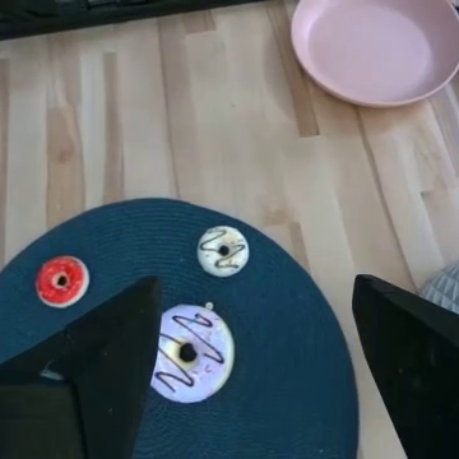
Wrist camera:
A box must be placed so both the orange-red donut @ (64,279) and the white donut @ (196,344) are to its right in the image. Which one should it sit just beside, the orange-red donut @ (64,279) or the white donut @ (196,344)?
A. the orange-red donut
B. the white donut
A
If the white donut @ (196,344) were pushed directly away from the orange-red donut @ (64,279), would it move to the left or right in the image?
A. left
B. right
B
